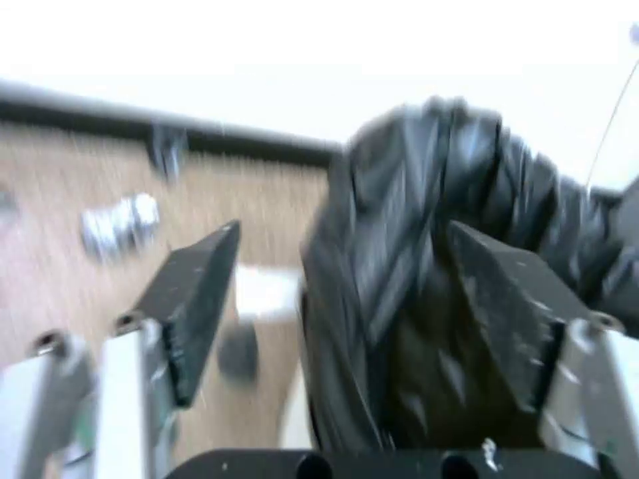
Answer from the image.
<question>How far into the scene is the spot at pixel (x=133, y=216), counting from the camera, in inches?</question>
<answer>Around 18.6 inches.</answer>
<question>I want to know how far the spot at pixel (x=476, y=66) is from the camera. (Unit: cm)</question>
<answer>Around 49.0 centimetres.</answer>
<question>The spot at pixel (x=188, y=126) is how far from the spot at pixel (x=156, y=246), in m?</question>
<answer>It's about 0.142 metres.</answer>
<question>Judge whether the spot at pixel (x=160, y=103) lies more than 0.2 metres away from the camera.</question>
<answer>yes</answer>
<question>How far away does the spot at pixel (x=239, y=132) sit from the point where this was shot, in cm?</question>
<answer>That's 50.7 centimetres.</answer>
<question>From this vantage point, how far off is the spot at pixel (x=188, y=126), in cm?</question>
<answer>Close to 48.5 centimetres.</answer>
